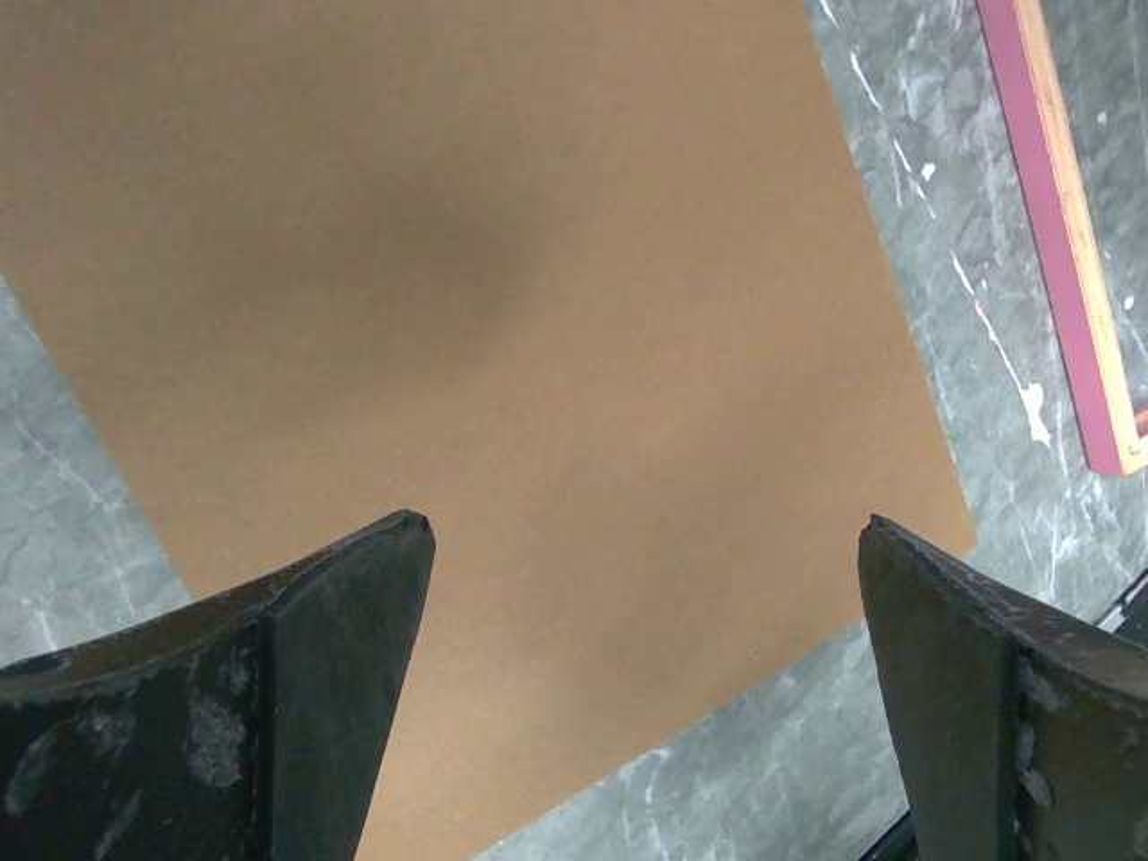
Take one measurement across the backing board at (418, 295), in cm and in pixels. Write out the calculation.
Actual size ~ 30.6 cm
Edge pixels: (121, 472), (816, 58)
Apparent size = sqrt((816 - 121)**2 + (472 - 58)**2) = 809 px
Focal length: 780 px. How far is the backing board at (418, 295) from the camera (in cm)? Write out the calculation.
Distance from the camera = focal length * actual size / apparent size = 780 * 30.6 / 809 = 29.5 cm
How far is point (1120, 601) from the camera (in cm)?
42.3
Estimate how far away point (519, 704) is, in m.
0.306
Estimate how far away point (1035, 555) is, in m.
0.397
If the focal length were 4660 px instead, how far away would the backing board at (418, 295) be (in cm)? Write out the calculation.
Distance from the camera = focal length * actual size / apparent size = 4660 * 30.6 / 809 = 176.3 cm
